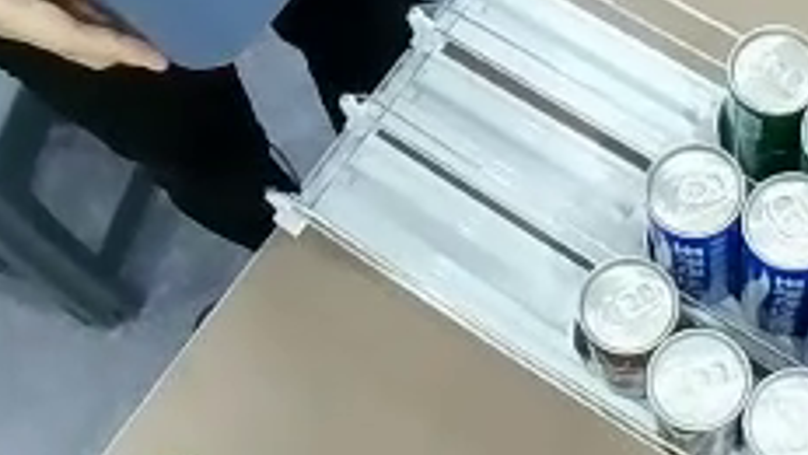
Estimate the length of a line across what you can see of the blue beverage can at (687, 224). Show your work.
Physical size ≈ 4.4 cm
Opposite edges: (648, 224), (736, 224)
Apparent size = 736 − 648 = 88 px
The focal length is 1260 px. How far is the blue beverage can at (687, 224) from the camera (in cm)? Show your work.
Distance from the camera = focal length × physical size / apparent size = 1260 × 4.4 / 88 = 63.0 cm
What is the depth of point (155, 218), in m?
1.787
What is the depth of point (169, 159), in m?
1.080
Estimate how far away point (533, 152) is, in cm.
79.7
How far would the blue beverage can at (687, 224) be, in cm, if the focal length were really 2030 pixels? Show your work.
Distance from the camera = focal length × physical size / apparent size = 2030 × 4.4 / 88 = 101.5 cm
